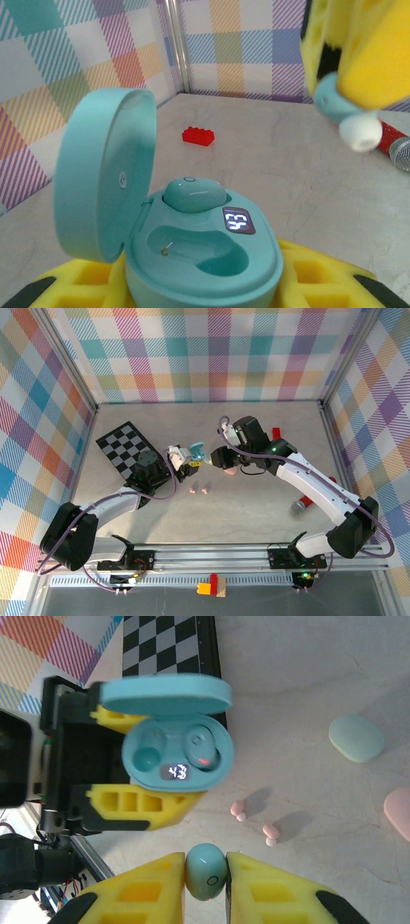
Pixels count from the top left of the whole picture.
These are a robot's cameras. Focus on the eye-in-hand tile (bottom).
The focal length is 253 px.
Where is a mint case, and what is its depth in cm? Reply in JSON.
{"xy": [356, 738], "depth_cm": 27.3}
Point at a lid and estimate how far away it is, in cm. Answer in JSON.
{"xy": [165, 691], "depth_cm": 9.8}
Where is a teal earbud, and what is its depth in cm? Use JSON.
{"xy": [205, 881], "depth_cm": 8.4}
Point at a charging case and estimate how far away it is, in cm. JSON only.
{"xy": [176, 760], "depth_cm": 13.2}
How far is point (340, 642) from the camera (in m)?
0.33
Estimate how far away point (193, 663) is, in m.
0.39
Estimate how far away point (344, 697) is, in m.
0.31
